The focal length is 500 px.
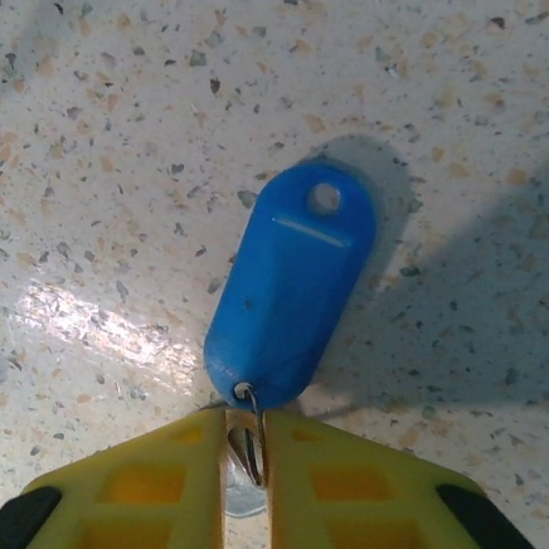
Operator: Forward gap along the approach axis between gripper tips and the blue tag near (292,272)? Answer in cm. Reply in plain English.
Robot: That'd be 0.8 centimetres.
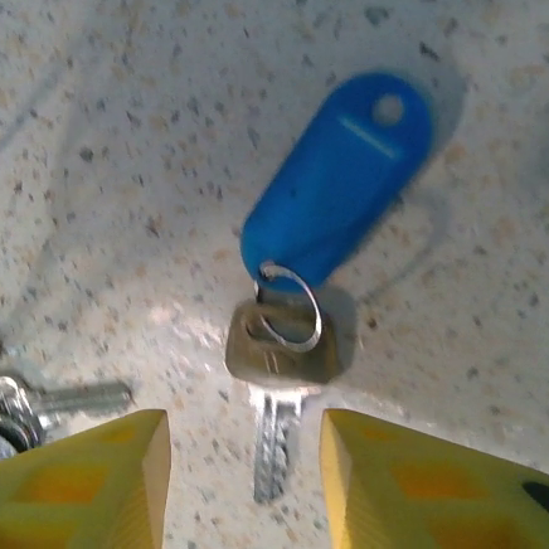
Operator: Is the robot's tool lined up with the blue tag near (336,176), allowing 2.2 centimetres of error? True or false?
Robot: False
